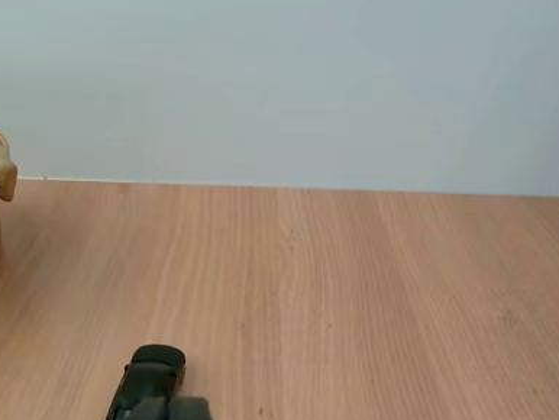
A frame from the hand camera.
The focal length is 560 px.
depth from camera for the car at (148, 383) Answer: 25.5 cm
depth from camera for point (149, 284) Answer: 36.0 cm
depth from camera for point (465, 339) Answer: 33.5 cm
